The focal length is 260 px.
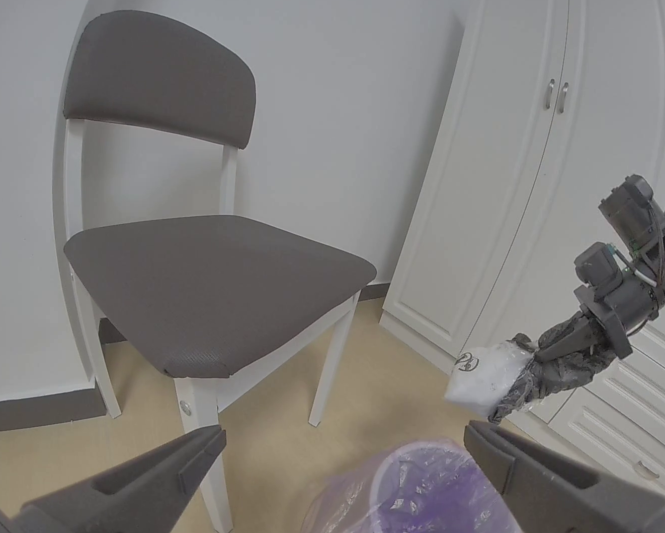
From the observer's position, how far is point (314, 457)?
494 mm

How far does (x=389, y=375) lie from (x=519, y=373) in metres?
0.672

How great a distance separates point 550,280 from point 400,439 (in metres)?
0.640

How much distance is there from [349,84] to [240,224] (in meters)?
0.692

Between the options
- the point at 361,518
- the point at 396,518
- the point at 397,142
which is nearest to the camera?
the point at 361,518

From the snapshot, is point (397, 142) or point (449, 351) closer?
point (449, 351)

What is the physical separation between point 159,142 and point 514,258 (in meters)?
1.063

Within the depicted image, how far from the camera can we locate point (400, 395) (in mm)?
757

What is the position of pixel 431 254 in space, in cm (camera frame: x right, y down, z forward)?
(37.3, -5.0, 95.5)

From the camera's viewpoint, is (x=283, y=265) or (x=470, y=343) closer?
(x=283, y=265)

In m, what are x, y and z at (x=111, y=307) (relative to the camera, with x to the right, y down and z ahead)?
(-0.195, 0.030, 0.186)

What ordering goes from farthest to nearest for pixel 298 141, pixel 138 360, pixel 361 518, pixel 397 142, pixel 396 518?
pixel 397 142, pixel 298 141, pixel 138 360, pixel 396 518, pixel 361 518

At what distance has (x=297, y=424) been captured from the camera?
1.884 ft

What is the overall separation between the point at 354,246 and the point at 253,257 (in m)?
0.861

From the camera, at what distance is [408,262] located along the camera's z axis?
1032 millimetres

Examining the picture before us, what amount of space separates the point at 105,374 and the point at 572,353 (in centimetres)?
75.5

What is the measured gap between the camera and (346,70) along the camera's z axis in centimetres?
80.0

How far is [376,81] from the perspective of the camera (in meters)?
0.887

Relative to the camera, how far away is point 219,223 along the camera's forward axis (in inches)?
18.42

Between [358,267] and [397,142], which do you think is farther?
[397,142]

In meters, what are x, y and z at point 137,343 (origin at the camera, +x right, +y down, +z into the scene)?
(-0.148, 0.054, 0.163)

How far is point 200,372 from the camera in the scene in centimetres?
15.5

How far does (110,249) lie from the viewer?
0.878 feet
